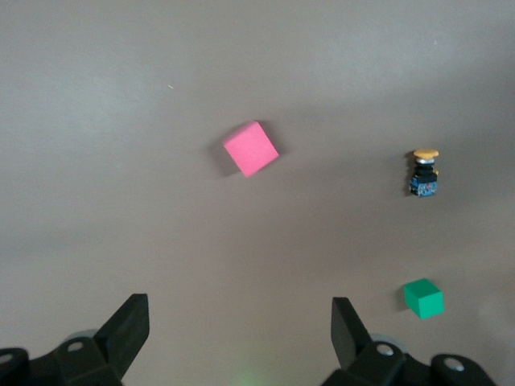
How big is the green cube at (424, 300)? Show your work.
Actual size ≈ 7.0 cm
Opposite edges: (417, 280), (430, 316)
Size in the image = √((430 − 417)² + (316 − 280)²) = 38 px
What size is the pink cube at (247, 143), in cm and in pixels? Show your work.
Actual size ≈ 6.4 cm
Opposite edges: (238, 130), (263, 166)
Size in the image = √((263 − 238)² + (166 − 130)²) = 44 px
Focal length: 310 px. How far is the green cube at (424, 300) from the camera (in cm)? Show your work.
Distance = focal length × actual size / size in the image = 310 × 7.0 / 38 = 57.1 cm
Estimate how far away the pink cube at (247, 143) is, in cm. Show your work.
Distance = focal length × actual size / size in the image = 310 × 6.4 / 44 = 45.1 cm
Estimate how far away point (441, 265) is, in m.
0.634
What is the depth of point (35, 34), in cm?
42.5
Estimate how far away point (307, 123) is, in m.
0.512
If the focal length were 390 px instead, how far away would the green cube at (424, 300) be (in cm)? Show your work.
Distance = focal length × actual size / size in the image = 390 × 7.0 / 38 = 71.8 cm
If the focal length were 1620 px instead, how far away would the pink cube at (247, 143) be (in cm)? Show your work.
Distance = focal length × actual size / size in the image = 1620 × 6.4 / 44 = 235.6 cm
